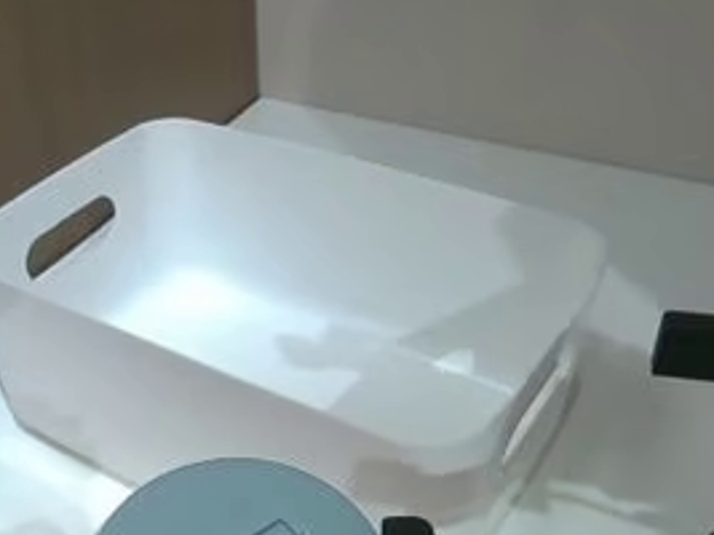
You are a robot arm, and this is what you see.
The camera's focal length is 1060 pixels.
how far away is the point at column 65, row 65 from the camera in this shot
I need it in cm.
69.0 cm
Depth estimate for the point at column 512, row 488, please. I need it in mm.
535 mm
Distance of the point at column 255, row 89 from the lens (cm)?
94.5 cm
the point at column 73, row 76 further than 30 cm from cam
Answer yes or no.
Yes
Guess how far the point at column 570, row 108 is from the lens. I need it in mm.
835 mm
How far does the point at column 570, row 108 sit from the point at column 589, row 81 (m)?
0.026 m
